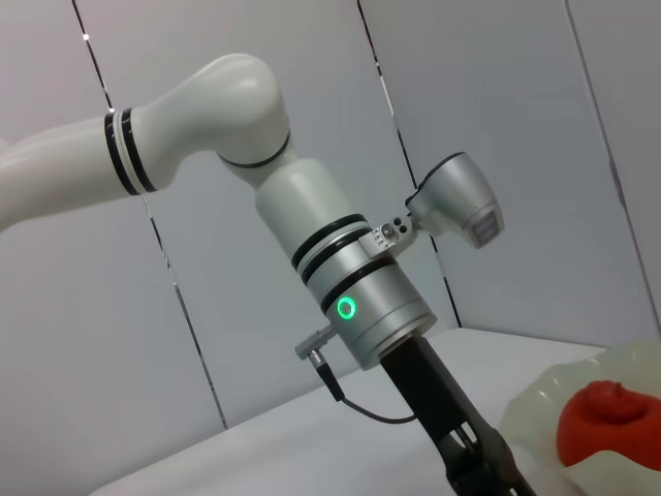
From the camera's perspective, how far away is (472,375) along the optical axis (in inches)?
30.97

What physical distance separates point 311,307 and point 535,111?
16.98 inches

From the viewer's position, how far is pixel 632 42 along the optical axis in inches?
22.00

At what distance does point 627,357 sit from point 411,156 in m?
0.508

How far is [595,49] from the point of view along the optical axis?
0.598 meters

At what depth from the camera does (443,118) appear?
866mm

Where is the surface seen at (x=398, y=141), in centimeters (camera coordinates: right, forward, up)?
(9.6, 99.0, 17.2)

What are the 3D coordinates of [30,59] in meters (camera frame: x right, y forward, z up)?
(-0.393, 0.807, 0.243)

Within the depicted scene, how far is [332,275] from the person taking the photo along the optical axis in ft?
1.346

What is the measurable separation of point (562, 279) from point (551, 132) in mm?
181

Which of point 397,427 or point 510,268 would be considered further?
point 510,268

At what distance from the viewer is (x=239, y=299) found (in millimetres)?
909

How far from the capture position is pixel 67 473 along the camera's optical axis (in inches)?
32.38

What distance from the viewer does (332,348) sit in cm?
95.8

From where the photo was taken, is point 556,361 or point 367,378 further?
point 367,378

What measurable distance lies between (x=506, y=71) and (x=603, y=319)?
0.994 ft

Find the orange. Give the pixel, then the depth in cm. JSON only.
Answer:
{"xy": [609, 419], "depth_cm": 45.8}

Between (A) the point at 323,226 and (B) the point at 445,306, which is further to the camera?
(B) the point at 445,306
